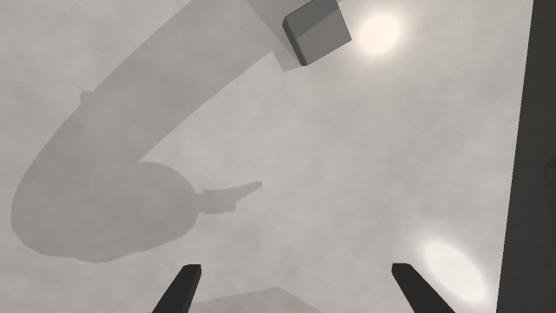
how far to the cube located at (x=315, y=29) from gripper tips in each direction
Reply in plain English.

You'd move 1.9 cm right, 10.1 cm up and 9.9 cm forward.

For alignment with the spot at pixel (x=36, y=26), would you move the gripper left or right? Reply in plain English.

The answer is left.

Sideways distance, fingertips to the spot at pixel (x=278, y=176)? Reply in plain English.

Best guess: 0.5 cm left.

is the spot at pixel (x=448, y=233) left of the jaws

no

